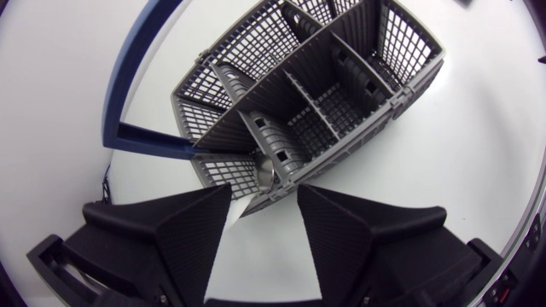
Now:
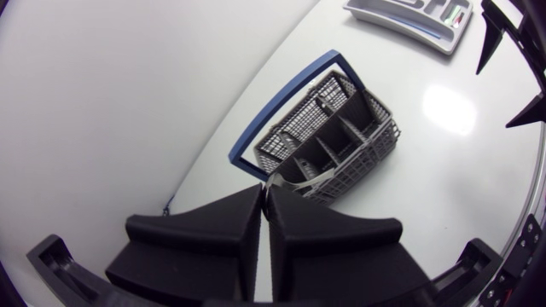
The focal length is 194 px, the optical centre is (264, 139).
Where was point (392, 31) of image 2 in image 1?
out of view
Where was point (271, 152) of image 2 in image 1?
[203, 98]
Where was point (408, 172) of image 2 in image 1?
[425, 139]
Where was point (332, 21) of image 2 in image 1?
out of view
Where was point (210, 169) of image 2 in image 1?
hidden
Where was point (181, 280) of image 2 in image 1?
on the gripper
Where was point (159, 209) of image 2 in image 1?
[100, 182]
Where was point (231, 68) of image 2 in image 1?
out of view
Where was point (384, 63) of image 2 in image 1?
out of view
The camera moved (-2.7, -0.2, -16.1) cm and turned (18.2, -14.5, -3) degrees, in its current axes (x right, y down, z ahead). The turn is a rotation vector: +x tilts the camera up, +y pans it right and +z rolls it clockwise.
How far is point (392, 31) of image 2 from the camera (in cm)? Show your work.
Same point in image 1: out of view, so can't triangulate
Depth ≈ 37.8 cm
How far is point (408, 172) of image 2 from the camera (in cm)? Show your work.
Same point in image 1: (425, 139)
Lens distortion: too large to triangulate
Depth ≈ 26.9 cm
